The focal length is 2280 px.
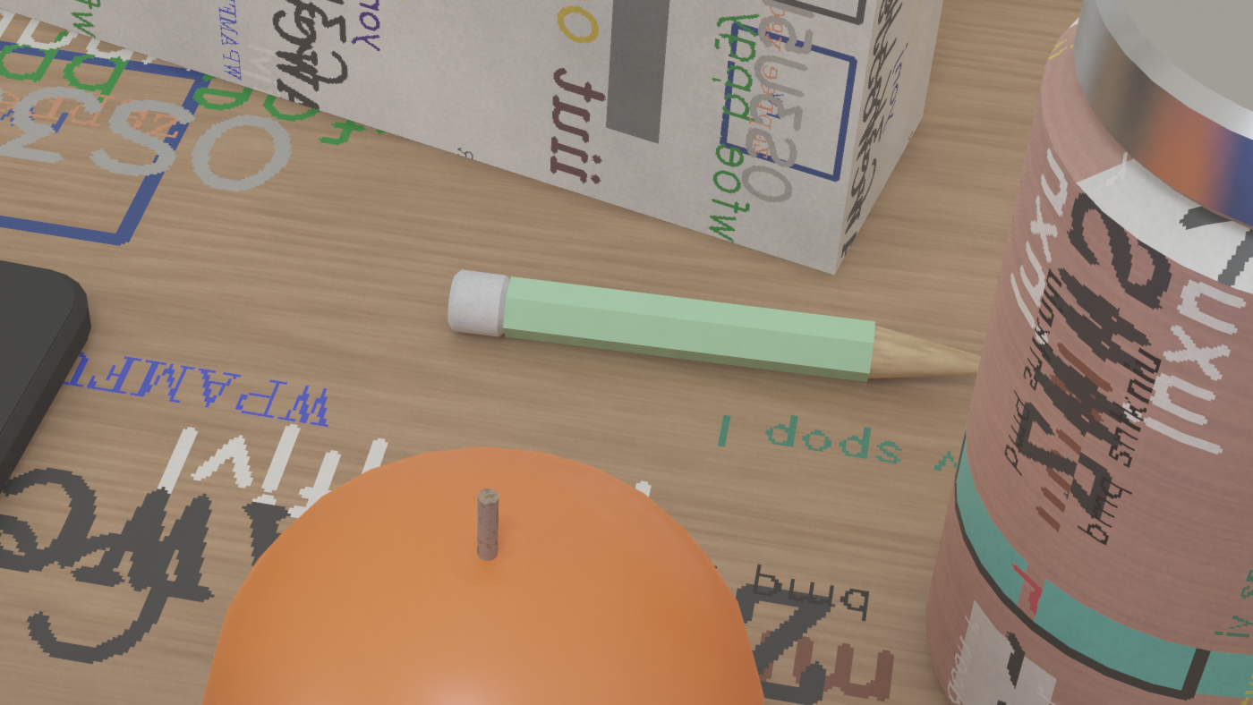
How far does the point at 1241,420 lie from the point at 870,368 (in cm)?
12.4

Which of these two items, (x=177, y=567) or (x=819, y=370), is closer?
(x=177, y=567)

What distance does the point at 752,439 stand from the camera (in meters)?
0.39

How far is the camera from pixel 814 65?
38.6cm

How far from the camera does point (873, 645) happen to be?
1.163 ft

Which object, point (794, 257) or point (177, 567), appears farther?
point (794, 257)

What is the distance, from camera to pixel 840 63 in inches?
15.12

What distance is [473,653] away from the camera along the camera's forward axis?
0.27 m

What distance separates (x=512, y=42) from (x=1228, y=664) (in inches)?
7.00

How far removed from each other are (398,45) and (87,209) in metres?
0.07

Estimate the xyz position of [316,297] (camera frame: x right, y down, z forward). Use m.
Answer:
(-0.055, -0.010, 0.405)

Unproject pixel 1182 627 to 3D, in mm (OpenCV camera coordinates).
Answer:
(72, 36, 296)

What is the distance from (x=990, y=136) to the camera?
0.45 meters

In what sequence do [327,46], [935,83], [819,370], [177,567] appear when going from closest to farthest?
1. [177,567]
2. [819,370]
3. [327,46]
4. [935,83]

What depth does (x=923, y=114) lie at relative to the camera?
1.482ft

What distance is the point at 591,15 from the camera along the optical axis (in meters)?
0.40

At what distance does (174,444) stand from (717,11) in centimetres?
11.6

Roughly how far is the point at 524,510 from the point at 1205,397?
0.08 meters

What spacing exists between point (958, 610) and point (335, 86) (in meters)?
0.17

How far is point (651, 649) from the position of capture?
0.27 meters

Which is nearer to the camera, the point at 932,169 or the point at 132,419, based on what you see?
the point at 132,419

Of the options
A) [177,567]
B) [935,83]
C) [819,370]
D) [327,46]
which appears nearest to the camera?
[177,567]

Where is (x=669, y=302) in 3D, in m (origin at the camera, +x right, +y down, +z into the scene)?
(0.007, -0.009, 0.393)
